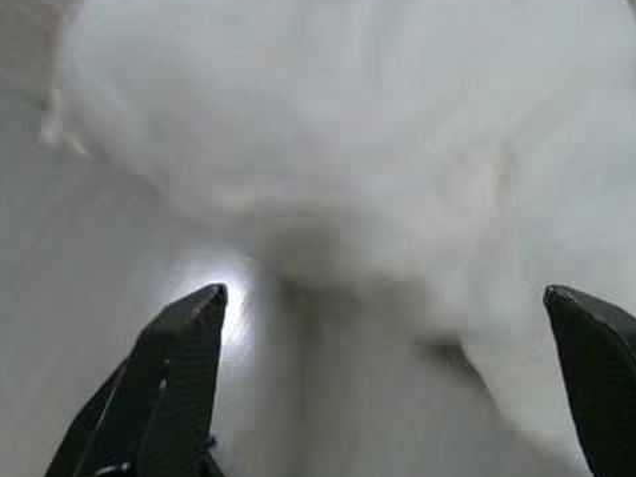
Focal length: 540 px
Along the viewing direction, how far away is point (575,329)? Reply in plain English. Along the camera's viewing axis, point (575,329) is 0.098 m out.
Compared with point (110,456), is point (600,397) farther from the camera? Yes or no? Yes.
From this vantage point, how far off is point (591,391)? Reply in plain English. The distance from the camera to point (591,391) is 0.094 m.
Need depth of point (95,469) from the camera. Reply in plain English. The distance between the camera and point (95,469) comes out to 0.067 m.
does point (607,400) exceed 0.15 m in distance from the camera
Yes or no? No.
